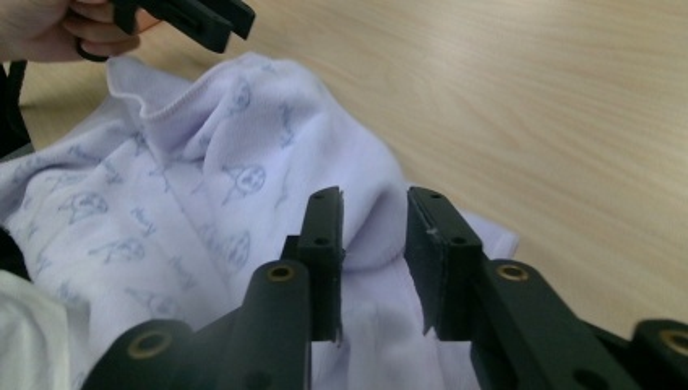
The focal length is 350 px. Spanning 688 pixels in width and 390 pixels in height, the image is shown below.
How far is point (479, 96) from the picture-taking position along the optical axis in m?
0.241

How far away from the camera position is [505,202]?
0.191 metres

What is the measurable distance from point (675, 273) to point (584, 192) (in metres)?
0.051

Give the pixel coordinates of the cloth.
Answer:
[369, 226]

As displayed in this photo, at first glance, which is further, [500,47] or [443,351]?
[500,47]

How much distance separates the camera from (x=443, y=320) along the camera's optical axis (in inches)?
2.88

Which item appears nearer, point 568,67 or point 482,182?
point 482,182

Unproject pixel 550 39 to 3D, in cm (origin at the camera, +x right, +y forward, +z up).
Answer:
(15.5, 26.1, 11.5)

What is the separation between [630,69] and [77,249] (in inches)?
13.77

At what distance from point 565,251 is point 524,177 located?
0.046m

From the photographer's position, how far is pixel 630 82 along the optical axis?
0.222 metres

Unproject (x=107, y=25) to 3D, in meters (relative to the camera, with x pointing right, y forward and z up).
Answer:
(-0.186, 0.276, 0.134)

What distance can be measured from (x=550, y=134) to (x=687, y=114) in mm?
73

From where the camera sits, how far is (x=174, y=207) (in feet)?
0.699

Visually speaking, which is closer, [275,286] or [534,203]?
[275,286]

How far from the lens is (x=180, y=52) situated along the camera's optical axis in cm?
35.8

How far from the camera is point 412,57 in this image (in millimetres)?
279

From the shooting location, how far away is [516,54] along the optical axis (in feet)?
0.849
